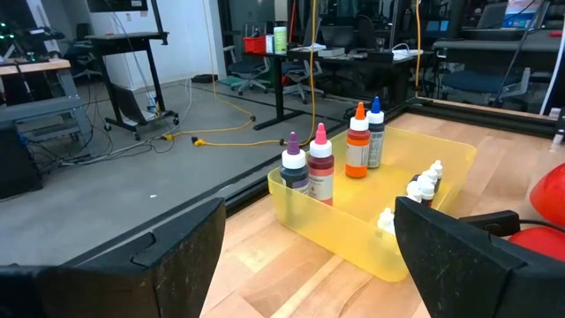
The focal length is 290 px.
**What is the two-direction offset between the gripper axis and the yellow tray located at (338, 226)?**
46 millimetres to the right and 112 millimetres down

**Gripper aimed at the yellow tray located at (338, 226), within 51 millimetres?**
No

